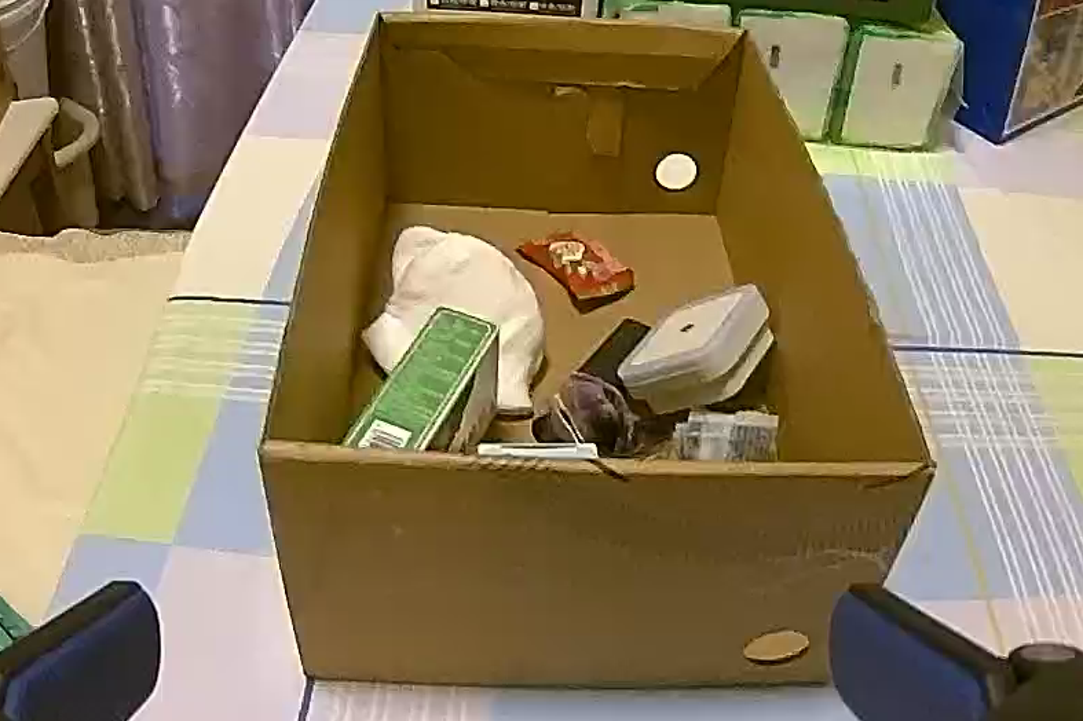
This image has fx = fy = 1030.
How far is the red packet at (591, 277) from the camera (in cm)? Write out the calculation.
Physical span ≈ 5.5 cm
Endpoints: (547, 235), (616, 301)
Span in the image = √((616 - 547)² + (301 - 235)²) = 95 px
Depth = focal length · physical span / span in the image = 1030 · 5.5 / 95 = 59.6 cm
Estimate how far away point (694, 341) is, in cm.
47.4
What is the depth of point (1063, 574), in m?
0.426
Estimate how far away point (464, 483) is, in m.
0.306
